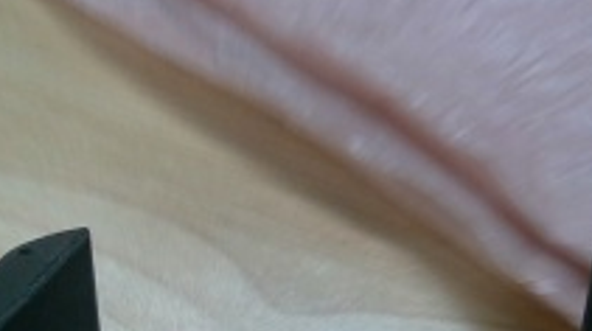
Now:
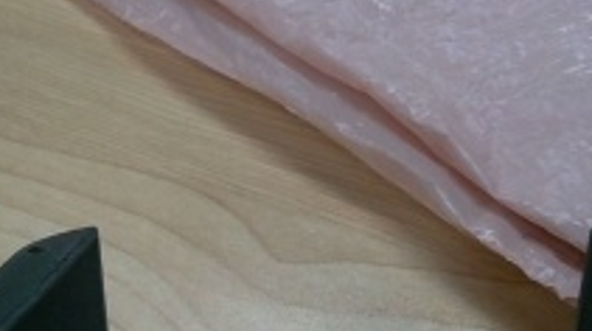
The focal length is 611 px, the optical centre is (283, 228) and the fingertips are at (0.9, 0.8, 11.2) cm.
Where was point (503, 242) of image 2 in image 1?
[554, 293]
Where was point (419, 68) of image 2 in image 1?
[444, 72]
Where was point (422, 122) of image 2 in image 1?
[456, 144]
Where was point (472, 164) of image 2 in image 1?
[516, 197]
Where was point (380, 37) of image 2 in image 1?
[393, 32]
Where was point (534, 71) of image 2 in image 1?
[576, 75]
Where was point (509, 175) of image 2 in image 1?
[559, 210]
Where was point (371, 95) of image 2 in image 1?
[391, 109]
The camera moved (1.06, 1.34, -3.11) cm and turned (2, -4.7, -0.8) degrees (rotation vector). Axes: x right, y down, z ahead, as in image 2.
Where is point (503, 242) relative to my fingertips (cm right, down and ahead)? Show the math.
Same point in image 1: (554, 293)
Lens distortion: small
With the camera's turn undone = (554, 293) rotated by (-2, 4.7, 0.8) degrees = (617, 322)
Disparity in x = 617 - 503 = 114 px
Pixels from centre = 617 - 283 = 334 px
Depth = (focal length · move right - pixels from centre · move ahead) / disparity = (611 · 1.06 - 334 · (-3.11)) / 114 = (647.66 - (-1038.74)) / 114 = 1686.4 / 114 = 14.8 cm
Right of the camera = (x - centre x) · depth / focal length = (503 - 283) · 14.8 / 611 = 5.3 cm
Down from the camera = (y - centre y) · depth / focal length = (242 - 228) · 14.8 / 611 = 0.3 cm
Offset = (right, down, depth) - fingertips = (5.3, 0.3, 14.8) - (0.9, 0.8, 11.2) = (4.4, -0.5, 3.6) cm
If I closed now, would that point be between the fingertips? no
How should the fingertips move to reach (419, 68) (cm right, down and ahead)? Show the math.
Same point in image 1: (444, 72)
Lens distortion: small
With the camera's turn undone = (444, 72) rotated by (-2, 4.7, 0.8) degrees = (499, 94)
Disparity in x = 499 - 419 = 80 px
Pixels from centre = 499 - 283 = 216 px
Depth = (focal length · move right - pixels from centre · move ahead) / disparity = (611 · 1.06 - 216 · (-3.11)) / 80 = (647.66 - (-671.76)) / 80 = 1319.42 / 80 = 16.5 cm
Right of the camera = (x - centre x) · depth / focal length = (419 - 283) · 16.5 / 611 = 3.7 cm
Down from the camera = (y - centre y) · depth / focal length = (68 - 228) · 16.5 / 611 = -4.3 cm
Offset = (right, down, depth) - fingertips = (3.7, -4.3, 16.5) - (0.9, 0.8, 11.2) = (2.8, -5.1, 5.3) cm
If I closed now, would that point be between the fingertips? no
